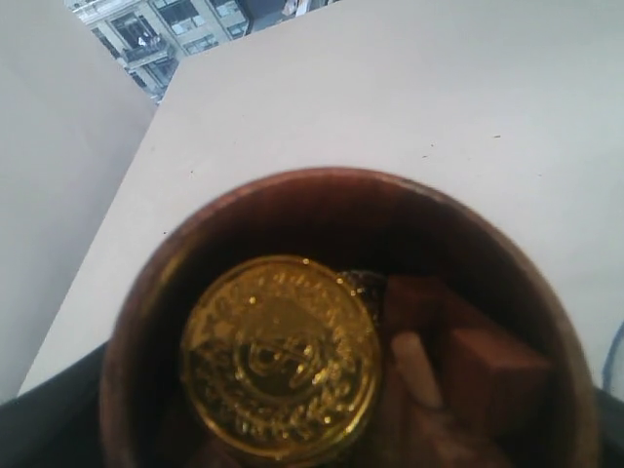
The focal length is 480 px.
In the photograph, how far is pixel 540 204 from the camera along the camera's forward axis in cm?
32.8

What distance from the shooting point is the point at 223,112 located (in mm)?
583

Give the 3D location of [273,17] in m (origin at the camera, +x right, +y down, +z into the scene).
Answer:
(-0.159, -0.830, 2.049)

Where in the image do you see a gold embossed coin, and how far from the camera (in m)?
(280, 356), 0.080 m

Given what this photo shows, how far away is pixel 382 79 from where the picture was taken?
48.7 cm

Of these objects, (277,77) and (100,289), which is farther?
(277,77)

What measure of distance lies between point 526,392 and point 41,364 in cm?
48.7

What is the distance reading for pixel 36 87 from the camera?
1.784 feet

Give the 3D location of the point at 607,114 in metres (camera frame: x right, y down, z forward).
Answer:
(0.214, -0.070, 0.349)

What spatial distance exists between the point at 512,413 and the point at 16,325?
53.7cm

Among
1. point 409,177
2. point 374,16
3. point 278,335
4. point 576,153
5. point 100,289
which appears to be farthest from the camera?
point 374,16

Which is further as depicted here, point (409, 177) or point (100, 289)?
point (100, 289)

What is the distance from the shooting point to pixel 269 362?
0.262ft

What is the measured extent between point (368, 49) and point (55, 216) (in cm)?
39.6

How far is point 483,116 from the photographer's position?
1.307 ft

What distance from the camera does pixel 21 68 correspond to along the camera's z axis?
1.742 feet

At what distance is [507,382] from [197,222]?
57mm

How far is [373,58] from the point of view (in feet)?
1.697
